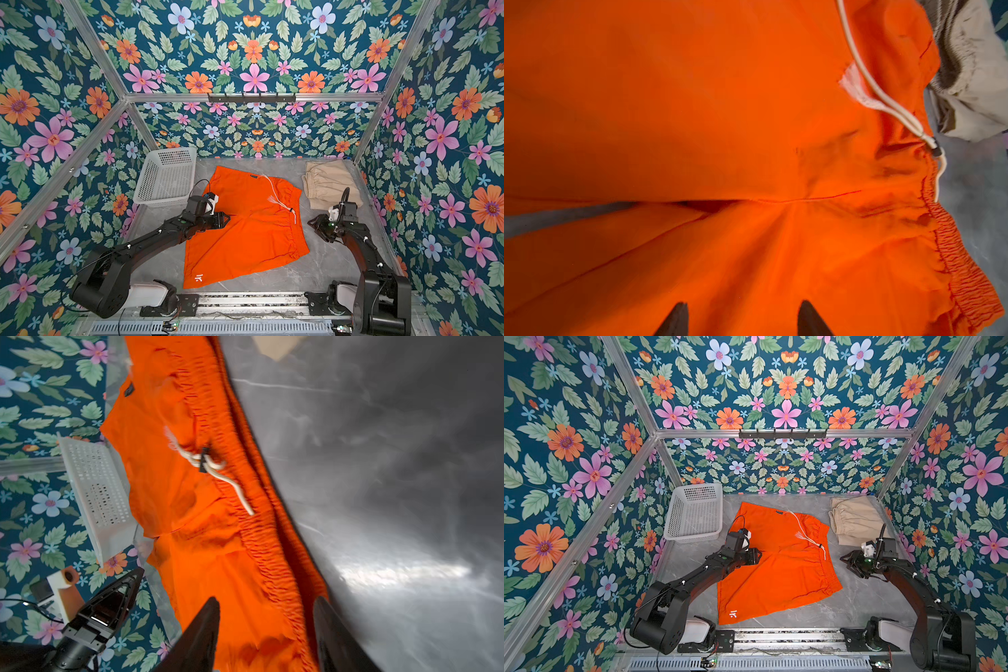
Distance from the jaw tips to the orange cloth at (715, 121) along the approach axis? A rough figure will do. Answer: For the fingertips to be even with the orange cloth at (715, 121), the arm must advance 108 millimeters.
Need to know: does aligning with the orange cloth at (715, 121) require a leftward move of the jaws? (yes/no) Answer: Yes.
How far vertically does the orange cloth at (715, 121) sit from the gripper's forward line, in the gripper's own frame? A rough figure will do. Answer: Looking through the wrist camera, the vertical separation between the gripper's forward line and the orange cloth at (715, 121) is 52 millimeters up.
